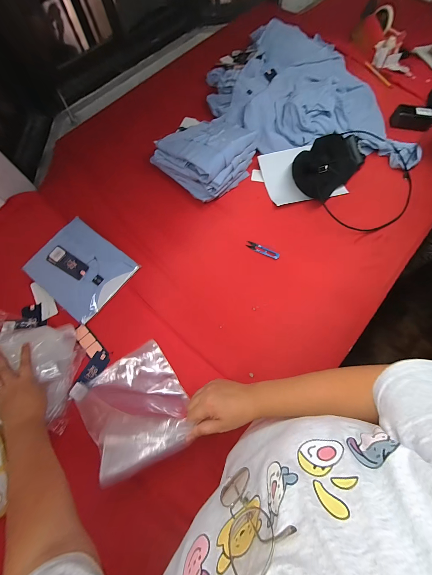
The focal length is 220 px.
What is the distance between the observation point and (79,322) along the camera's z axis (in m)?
0.59

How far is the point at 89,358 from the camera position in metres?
0.58

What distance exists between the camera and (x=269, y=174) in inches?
29.41

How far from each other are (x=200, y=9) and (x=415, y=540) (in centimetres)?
197.9

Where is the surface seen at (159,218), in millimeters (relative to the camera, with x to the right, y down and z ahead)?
(-177, -217, 695)

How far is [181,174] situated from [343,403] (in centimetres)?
69.8

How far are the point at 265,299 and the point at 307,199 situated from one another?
35.7 centimetres

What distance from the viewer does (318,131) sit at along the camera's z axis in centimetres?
76.3

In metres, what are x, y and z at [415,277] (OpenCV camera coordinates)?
(1.277, -0.067, 1.427)

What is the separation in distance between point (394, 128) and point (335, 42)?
0.55 meters

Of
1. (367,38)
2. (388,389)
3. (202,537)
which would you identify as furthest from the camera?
(367,38)

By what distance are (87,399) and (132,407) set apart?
109mm

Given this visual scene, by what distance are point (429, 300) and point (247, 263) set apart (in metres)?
1.51

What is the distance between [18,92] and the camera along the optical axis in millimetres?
876

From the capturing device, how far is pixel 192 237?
675 mm

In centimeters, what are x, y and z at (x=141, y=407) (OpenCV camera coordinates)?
(-17.5, 28.4, 52.6)

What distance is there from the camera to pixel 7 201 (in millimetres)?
741

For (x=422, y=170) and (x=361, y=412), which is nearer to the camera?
(x=361, y=412)

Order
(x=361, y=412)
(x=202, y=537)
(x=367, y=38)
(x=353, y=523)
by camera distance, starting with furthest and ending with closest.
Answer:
(x=367, y=38), (x=361, y=412), (x=202, y=537), (x=353, y=523)

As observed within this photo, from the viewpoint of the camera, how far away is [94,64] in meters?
1.03

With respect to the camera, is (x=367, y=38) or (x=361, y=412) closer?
(x=361, y=412)

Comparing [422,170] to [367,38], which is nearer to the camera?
[422,170]

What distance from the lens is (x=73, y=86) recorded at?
1.00 m
